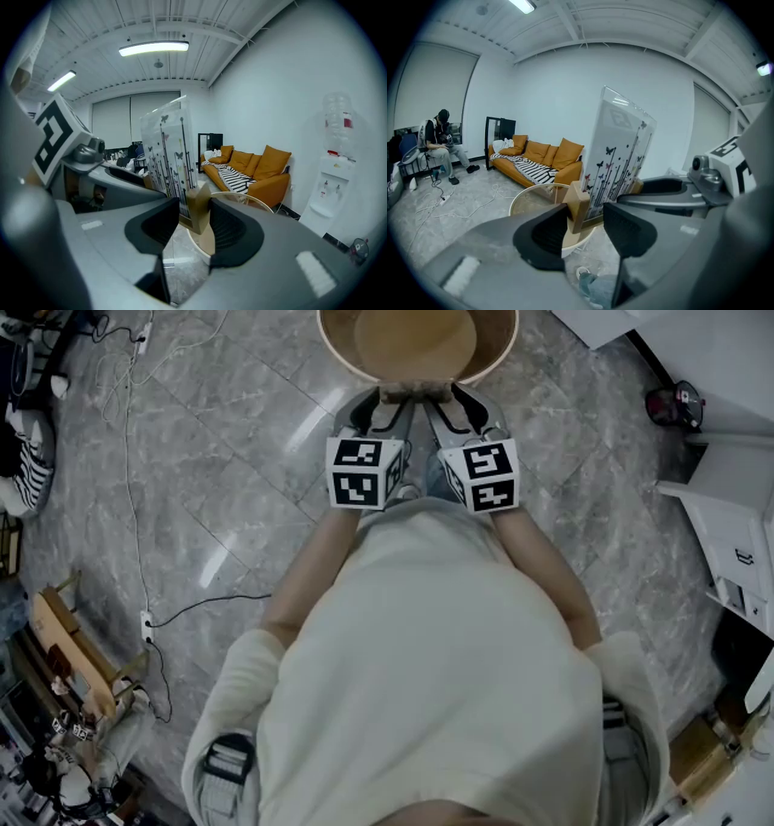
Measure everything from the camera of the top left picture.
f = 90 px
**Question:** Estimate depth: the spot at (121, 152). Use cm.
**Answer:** 252.9 cm

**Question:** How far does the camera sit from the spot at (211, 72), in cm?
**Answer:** 207.9 cm

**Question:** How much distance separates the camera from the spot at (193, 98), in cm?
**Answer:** 259.8 cm

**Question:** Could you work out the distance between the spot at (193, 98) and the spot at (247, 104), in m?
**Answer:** 1.804 m

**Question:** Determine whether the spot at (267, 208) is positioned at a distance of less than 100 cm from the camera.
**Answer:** yes

